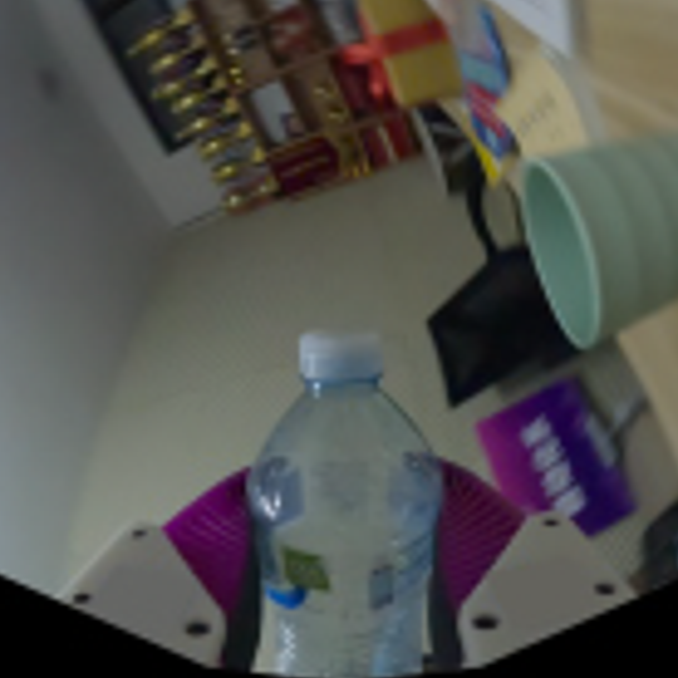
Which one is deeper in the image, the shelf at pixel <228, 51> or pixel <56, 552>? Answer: the shelf at pixel <228, 51>
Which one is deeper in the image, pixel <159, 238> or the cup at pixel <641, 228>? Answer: pixel <159, 238>
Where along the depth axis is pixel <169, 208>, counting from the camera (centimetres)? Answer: approx. 350.8 cm
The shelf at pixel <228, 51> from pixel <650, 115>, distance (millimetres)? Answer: approx. 3123 mm
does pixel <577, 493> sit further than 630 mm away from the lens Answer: yes
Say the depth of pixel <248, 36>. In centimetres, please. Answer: approx. 238.9 cm
